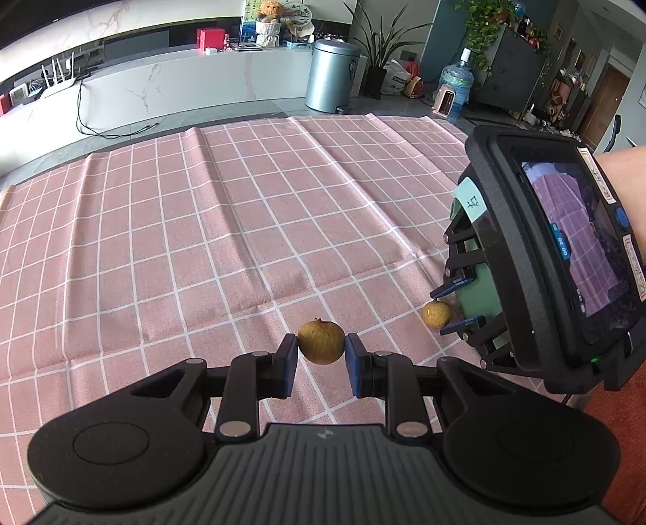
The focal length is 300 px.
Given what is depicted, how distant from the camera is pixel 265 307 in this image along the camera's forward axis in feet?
0.79

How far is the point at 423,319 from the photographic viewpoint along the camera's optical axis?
9.98 inches

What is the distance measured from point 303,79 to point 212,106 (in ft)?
1.77

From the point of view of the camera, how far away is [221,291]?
0.790 feet

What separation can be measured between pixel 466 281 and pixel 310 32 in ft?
6.04

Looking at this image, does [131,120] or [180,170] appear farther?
[131,120]

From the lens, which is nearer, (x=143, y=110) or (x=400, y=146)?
(x=400, y=146)

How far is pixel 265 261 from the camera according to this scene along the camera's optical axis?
0.27 metres

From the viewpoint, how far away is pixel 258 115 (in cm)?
134.7

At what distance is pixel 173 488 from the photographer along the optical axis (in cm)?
3.6

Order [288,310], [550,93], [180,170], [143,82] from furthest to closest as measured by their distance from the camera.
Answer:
[550,93]
[143,82]
[180,170]
[288,310]

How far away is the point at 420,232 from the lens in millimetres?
336

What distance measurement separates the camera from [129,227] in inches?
10.47

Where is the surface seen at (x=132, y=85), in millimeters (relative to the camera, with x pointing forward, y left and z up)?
(1013, 914, 879)

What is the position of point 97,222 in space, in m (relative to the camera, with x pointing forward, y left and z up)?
(0.262, 0.252, 0.052)

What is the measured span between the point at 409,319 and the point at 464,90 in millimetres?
2441

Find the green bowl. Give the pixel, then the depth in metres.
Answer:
(479, 283), 0.214 metres

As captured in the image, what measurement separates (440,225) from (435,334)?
15.9cm
